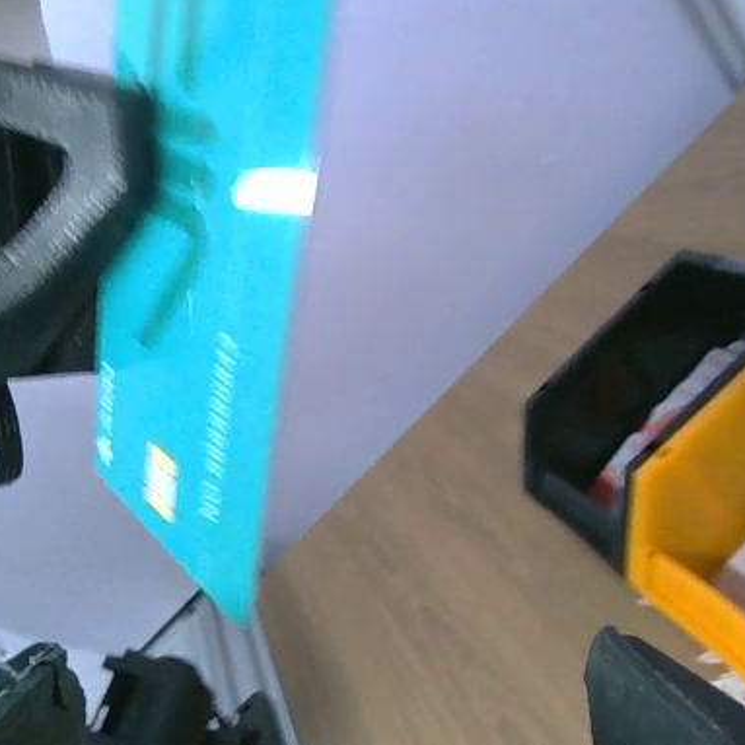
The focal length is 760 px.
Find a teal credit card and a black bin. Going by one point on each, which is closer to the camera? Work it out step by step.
Teal credit card: pixel (224, 28), depth ≈ 9.5 cm
Black bin: pixel (709, 300), depth ≈ 48.6 cm
Compare the depths: 9.5 < 48.6
Answer: teal credit card
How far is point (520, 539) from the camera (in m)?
0.528
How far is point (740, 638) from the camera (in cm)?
32.6
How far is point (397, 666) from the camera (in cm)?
52.9
